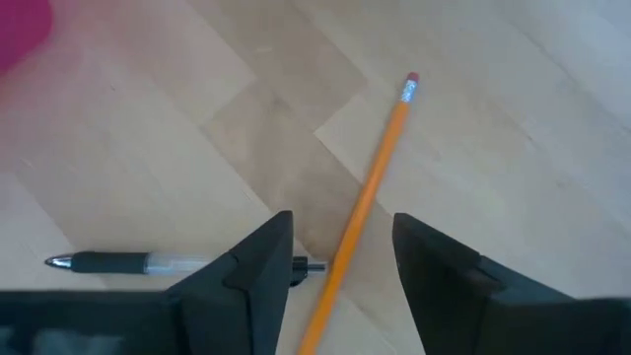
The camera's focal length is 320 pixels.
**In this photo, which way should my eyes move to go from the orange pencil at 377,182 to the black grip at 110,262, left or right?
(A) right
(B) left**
B

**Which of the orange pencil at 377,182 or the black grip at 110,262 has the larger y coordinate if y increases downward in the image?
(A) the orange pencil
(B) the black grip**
B

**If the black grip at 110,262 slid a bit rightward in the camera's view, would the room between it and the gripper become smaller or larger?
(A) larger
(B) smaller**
B

